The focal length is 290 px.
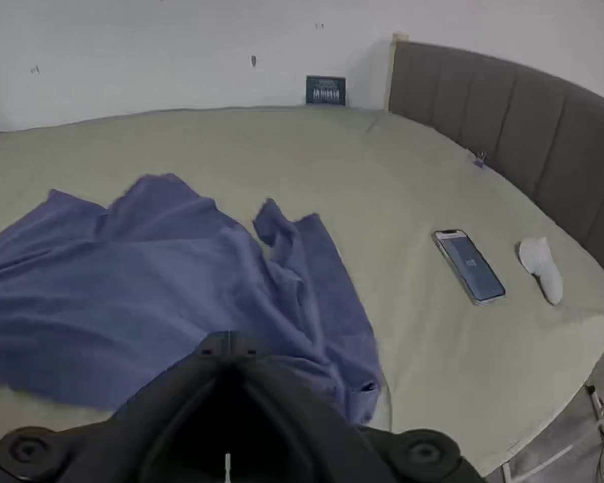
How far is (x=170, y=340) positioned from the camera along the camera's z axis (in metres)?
0.235

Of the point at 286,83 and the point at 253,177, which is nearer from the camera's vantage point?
the point at 253,177

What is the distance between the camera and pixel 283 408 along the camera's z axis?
6.8 centimetres

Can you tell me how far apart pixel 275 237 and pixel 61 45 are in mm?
1217

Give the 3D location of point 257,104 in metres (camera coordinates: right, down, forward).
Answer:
(-0.167, -0.569, 1.091)

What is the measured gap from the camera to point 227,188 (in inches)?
19.63

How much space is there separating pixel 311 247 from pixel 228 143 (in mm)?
434

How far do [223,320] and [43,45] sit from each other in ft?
4.400

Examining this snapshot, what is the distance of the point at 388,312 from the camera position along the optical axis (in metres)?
0.334

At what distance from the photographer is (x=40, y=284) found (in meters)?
0.237

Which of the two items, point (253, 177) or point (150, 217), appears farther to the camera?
point (253, 177)

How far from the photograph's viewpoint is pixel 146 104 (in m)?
0.953

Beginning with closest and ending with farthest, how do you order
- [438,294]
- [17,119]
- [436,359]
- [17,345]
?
[17,345]
[436,359]
[438,294]
[17,119]

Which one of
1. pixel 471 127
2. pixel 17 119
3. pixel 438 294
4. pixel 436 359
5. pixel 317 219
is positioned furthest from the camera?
pixel 17 119

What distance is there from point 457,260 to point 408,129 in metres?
0.573

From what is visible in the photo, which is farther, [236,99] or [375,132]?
[236,99]

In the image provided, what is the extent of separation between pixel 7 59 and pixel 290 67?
130.0cm

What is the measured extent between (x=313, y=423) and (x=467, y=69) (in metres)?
0.935

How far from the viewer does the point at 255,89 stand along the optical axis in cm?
104.6

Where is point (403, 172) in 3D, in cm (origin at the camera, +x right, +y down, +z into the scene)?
(22.9, -14.4, 60.8)

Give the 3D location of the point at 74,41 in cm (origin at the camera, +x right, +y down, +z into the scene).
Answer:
(-85.8, -79.7, 68.4)

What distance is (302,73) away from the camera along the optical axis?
105.3 cm

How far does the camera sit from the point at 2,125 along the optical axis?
749 millimetres
